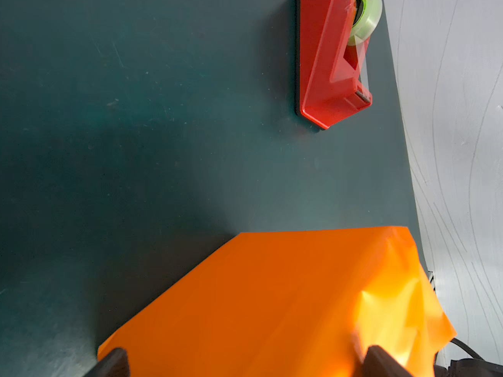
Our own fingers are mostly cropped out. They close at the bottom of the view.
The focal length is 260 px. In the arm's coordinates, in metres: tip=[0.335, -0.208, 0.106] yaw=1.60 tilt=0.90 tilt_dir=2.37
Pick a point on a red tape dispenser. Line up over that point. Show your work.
Red tape dispenser: at (339, 19)
Where the gripper would land: (245, 366)
Gap right in the image ≈ 0.172 m
Gap up in the image ≈ 0.265 m
Image right, in the arm's axes = (cos(yaw), sin(yaw)) = (cos(1.60), sin(1.60)) = (-0.029, 1.000)
Image up, in the arm's axes = (-sin(yaw), cos(yaw)) = (-1.000, -0.029)
Move = gap right · image right + gap up · image up = 0.172 · (-0.029, 1.000) + 0.265 · (-1.000, -0.029) = (-0.270, 0.164) m
Goal = tip + move = (0.335, -0.208) + (-0.270, 0.164) = (0.065, -0.044) m
Distance to move = √((-0.270)² + 0.164²) = 0.316 m
Lined up to begin with (within 0.02 m)? 0.316 ≥ 0.02, so no
